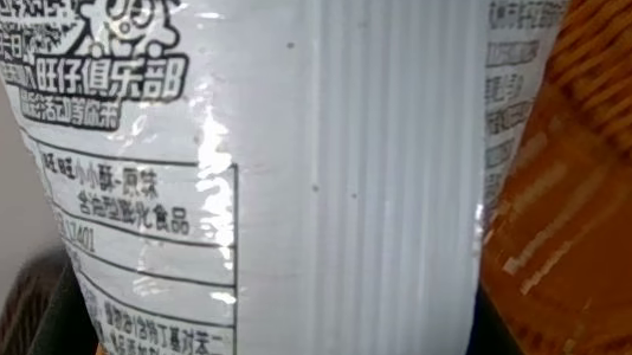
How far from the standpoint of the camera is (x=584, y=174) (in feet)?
0.919

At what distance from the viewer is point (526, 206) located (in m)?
0.270

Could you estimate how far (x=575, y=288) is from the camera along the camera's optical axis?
246mm

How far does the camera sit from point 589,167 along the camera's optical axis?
0.281 meters

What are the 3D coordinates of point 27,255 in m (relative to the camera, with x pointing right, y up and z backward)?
(-0.179, -0.048, -0.455)

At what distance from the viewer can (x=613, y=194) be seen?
27.3 centimetres

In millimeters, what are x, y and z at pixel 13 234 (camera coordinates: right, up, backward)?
(-179, -34, -434)

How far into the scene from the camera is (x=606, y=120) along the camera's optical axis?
286mm

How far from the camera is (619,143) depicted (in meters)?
0.284

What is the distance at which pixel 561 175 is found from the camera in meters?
0.279

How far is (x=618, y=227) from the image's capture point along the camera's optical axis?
26.1 cm
